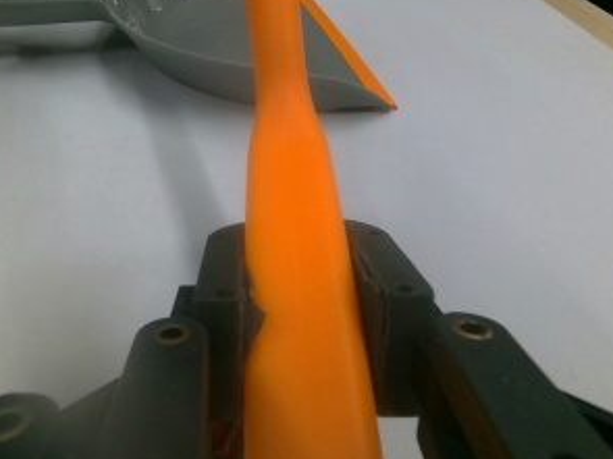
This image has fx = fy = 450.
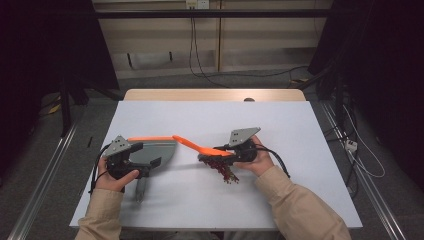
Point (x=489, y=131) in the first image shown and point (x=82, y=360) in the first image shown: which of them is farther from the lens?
point (x=489, y=131) in the first image shown

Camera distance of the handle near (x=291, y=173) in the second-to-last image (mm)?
about 95mm

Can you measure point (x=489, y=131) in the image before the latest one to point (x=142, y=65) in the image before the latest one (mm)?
about 197mm

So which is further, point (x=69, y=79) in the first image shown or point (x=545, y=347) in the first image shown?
point (x=69, y=79) in the first image shown

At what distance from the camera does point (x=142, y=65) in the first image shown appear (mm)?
about 253mm

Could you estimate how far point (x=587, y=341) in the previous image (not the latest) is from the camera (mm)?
about 171mm

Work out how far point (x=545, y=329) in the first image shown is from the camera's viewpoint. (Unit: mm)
about 171mm

